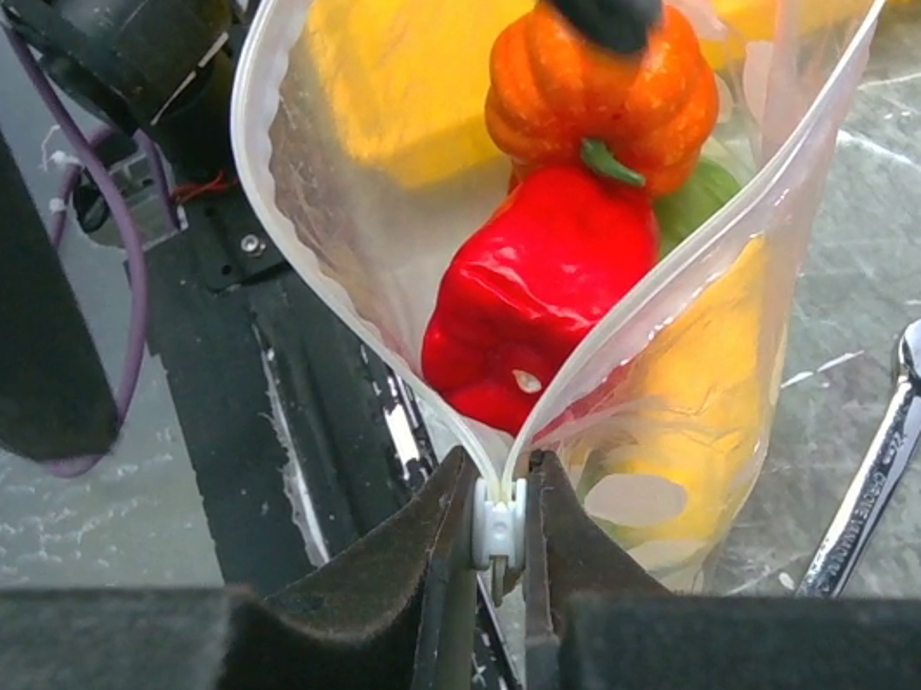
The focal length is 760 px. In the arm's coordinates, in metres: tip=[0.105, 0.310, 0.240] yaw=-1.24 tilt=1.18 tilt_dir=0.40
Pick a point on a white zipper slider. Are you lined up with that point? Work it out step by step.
White zipper slider: at (498, 526)
Spot straight below the gripper: (598, 545)
Error right in the image ~ 0.005 m (measured in the arm's xy plane; from this camera angle, the point appears left of the landing spot)
Error up in the image ~ -0.014 m (measured in the arm's xy plane; from this camera angle, the point appears above the landing spot)
Image right, in the arm's axes = (cos(yaw), sin(yaw)) = (cos(-1.24), sin(-1.24)) = (0.325, -0.946)
Image up, in the arm's axes = (-sin(yaw), cos(yaw)) = (0.946, 0.325)
Move = error right * image right + error up * image up = 0.005 * (0.325, -0.946) + (-0.014) * (0.946, 0.325) = (-0.012, -0.009) m
New position = tip + move = (0.105, 0.310) + (-0.012, -0.009) = (0.093, 0.301) m
Distance to move = sqrt((-0.012)**2 + (-0.009)**2) = 0.015 m
Lined up (within 0.02 m)? 0.015 < 0.02, so yes
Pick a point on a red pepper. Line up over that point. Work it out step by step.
Red pepper: at (531, 286)
Spot straight below the gripper: (598, 545)
Error right in the image ~ -0.002 m
Error up in the image ~ 0.058 m
Image right, in the arm's axes = (cos(yaw), sin(yaw)) = (cos(-1.24), sin(-1.24)) = (0.325, -0.946)
Image up, in the arm's axes = (-sin(yaw), cos(yaw)) = (0.946, 0.325)
Move = error right * image right + error up * image up = -0.002 * (0.325, -0.946) + 0.058 * (0.946, 0.325) = (0.054, 0.021) m
New position = tip + move = (0.105, 0.310) + (0.054, 0.021) = (0.159, 0.331) m
Distance to move = sqrt(0.054**2 + 0.021**2) = 0.058 m
Lined up before moving (within 0.02 m)? 0.058 >= 0.02, so no
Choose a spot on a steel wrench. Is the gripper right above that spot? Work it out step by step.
Steel wrench: at (897, 451)
Spot straight below the gripper: (598, 545)
Error right in the image ~ 0.142 m
Error up in the image ~ 0.042 m
Image right, in the arm's axes = (cos(yaw), sin(yaw)) = (cos(-1.24), sin(-1.24)) = (0.325, -0.946)
Image up, in the arm's axes = (-sin(yaw), cos(yaw)) = (0.946, 0.325)
Move = error right * image right + error up * image up = 0.142 * (0.325, -0.946) + 0.042 * (0.946, 0.325) = (0.086, -0.121) m
New position = tip + move = (0.105, 0.310) + (0.086, -0.121) = (0.191, 0.189) m
Distance to move = sqrt(0.086**2 + (-0.121)**2) = 0.148 m
Lined up (within 0.02 m)? 0.148 >= 0.02, so no
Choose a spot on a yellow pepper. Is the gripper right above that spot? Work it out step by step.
Yellow pepper: at (687, 373)
Spot straight below the gripper: (598, 545)
Error right in the image ~ 0.037 m
Error up in the image ~ 0.019 m
Image right, in the arm's axes = (cos(yaw), sin(yaw)) = (cos(-1.24), sin(-1.24)) = (0.325, -0.946)
Image up, in the arm's axes = (-sin(yaw), cos(yaw)) = (0.946, 0.325)
Move = error right * image right + error up * image up = 0.037 * (0.325, -0.946) + 0.019 * (0.946, 0.325) = (0.030, -0.029) m
New position = tip + move = (0.105, 0.310) + (0.030, -0.029) = (0.135, 0.281) m
Distance to move = sqrt(0.030**2 + (-0.029)**2) = 0.042 m
Lined up (within 0.02 m)? 0.042 >= 0.02, so no
